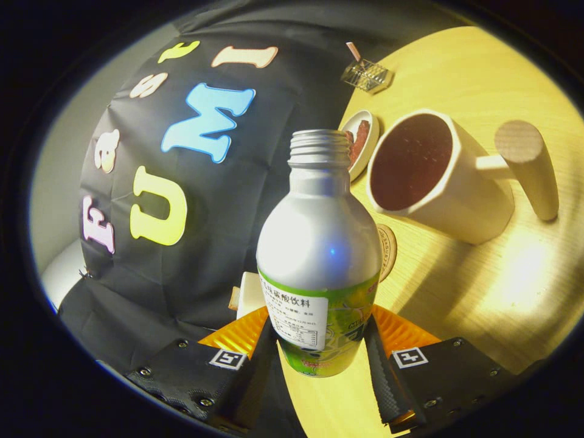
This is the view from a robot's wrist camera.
**Tell me the distance from the viewpoint to the bottle located at (319, 256).**
74 millimetres.

**closer one? point (344, 157) / point (393, 263)**
Point (344, 157).

**What's the z-distance of point (291, 203) from the camera?**
86 millimetres.

**What's the depth of point (170, 230) in this frame?**
649 millimetres.

**between point (188, 309) and point (341, 276) which is further from camera**
Point (188, 309).

**What's the z-distance of point (171, 246) from the camera?**
665 millimetres.

**how far away is point (341, 276) from the bottle located at (319, 256)**
13 millimetres.

**Now find how far point (291, 203) is from point (170, 230).**
730 millimetres.

